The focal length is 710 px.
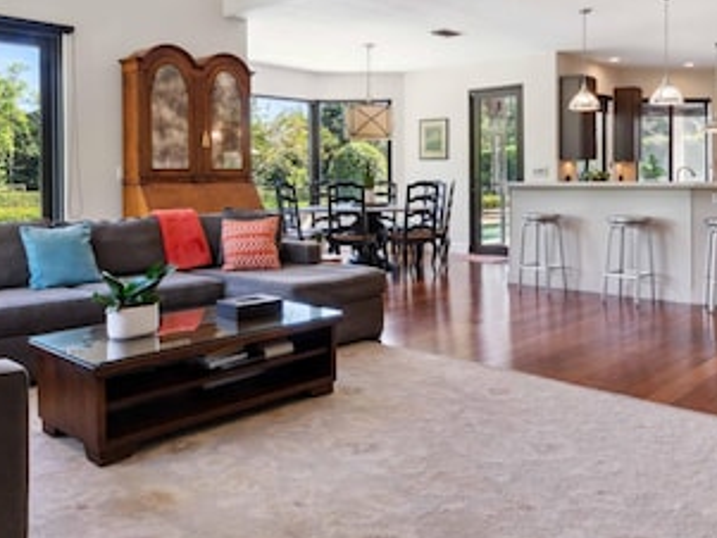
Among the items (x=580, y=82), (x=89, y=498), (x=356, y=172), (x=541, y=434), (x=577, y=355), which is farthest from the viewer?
(x=356, y=172)

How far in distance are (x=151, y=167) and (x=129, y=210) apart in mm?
419

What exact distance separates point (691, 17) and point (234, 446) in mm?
6289

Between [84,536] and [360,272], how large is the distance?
2.68 meters

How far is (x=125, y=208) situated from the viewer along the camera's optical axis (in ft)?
20.2

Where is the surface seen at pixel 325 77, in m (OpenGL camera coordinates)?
(-0.49, 2.89, -10.37)

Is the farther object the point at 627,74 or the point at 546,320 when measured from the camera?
the point at 627,74

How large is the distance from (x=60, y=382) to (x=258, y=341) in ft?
2.68

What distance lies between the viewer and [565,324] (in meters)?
5.16

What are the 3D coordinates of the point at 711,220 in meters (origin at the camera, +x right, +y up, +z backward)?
(2.90, 0.41, -5.68)

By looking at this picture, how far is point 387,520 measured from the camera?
7.73 ft

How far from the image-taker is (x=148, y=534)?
2.32 metres

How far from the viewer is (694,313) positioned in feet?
18.1

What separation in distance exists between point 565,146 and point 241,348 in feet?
21.7

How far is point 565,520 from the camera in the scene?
2.33m

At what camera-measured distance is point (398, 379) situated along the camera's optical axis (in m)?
3.85

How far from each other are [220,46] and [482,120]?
426 centimetres

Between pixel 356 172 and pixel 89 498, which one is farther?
pixel 356 172

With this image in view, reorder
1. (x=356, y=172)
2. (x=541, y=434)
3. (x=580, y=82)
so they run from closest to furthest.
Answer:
(x=541, y=434)
(x=580, y=82)
(x=356, y=172)

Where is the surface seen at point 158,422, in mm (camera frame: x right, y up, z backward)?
(-804, -604, -3002)

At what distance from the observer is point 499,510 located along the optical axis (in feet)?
7.88

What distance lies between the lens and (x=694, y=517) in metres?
2.32

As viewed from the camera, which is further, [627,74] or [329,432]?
[627,74]
